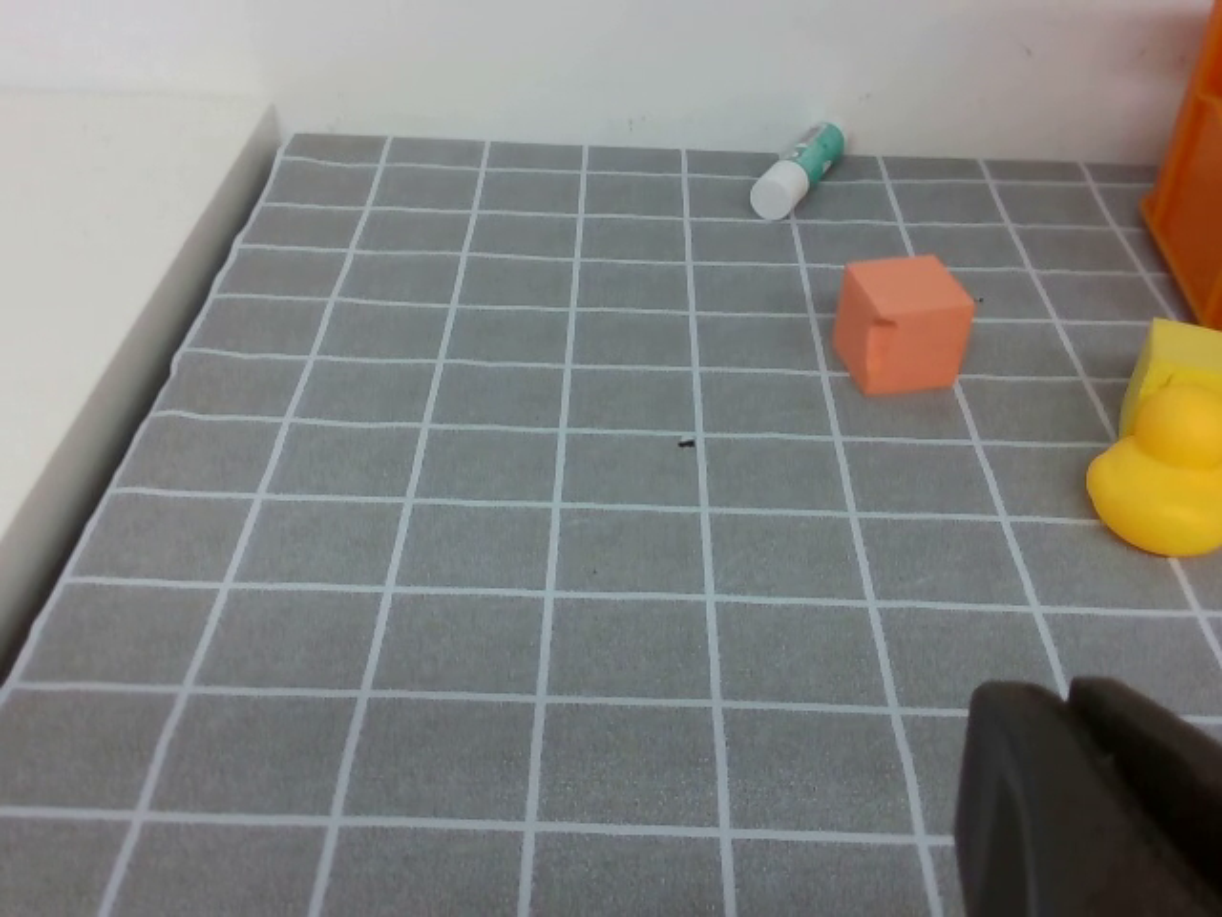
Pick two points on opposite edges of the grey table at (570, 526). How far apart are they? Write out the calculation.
Real size ~ 33.8 cm
Opposite edges: (90, 526), (1098, 526)
Size in pixels = 1098 - 90 = 1008 px
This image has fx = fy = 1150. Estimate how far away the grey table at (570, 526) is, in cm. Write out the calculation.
Depth = focal length * real size / size in pixels = 1150 * 33.8 / 1008 = 38.6 cm
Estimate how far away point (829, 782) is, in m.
0.313
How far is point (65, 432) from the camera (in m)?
0.405
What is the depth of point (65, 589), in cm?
36.4
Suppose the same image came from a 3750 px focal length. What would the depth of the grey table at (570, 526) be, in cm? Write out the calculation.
Depth = focal length * real size / size in pixels = 3750 * 33.8 / 1008 = 125.7 cm
